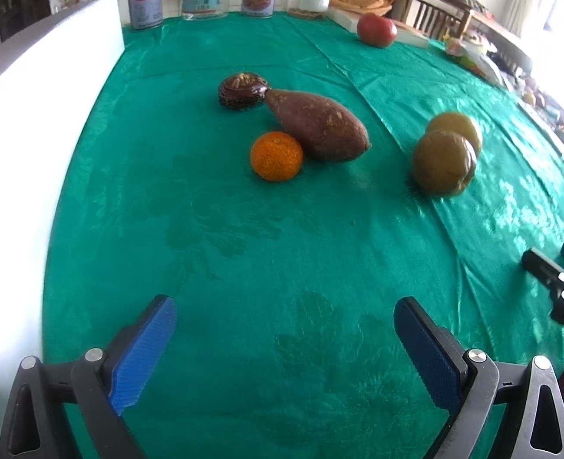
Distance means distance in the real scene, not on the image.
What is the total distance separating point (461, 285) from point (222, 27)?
45.4 cm

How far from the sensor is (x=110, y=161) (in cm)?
16.0

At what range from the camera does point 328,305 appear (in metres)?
0.126

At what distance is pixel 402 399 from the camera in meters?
0.102

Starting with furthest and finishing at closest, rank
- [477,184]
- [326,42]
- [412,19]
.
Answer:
[412,19] > [326,42] > [477,184]

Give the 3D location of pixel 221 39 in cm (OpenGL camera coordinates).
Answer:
(-8.4, 26.1, -29.7)

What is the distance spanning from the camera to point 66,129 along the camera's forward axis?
0.147m

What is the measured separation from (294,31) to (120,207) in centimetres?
38.0

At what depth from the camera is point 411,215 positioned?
0.529 feet

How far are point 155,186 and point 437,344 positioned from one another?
6.54 inches

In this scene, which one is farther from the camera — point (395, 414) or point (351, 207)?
point (351, 207)

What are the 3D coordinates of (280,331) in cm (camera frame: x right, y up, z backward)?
(-0.1, -4.7, -11.7)

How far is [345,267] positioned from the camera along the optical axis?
0.138m

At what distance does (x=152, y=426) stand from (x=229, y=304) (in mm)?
72

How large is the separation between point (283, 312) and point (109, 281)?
9.1 cm

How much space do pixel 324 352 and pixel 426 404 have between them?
0.064 m

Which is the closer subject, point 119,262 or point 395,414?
point 395,414

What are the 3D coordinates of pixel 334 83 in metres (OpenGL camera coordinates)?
(0.054, 0.150, -0.245)

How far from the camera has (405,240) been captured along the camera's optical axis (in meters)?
0.151

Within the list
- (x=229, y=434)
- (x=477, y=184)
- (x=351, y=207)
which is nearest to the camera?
(x=229, y=434)

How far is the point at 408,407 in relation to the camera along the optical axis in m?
0.099

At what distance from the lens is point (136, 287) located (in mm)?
119
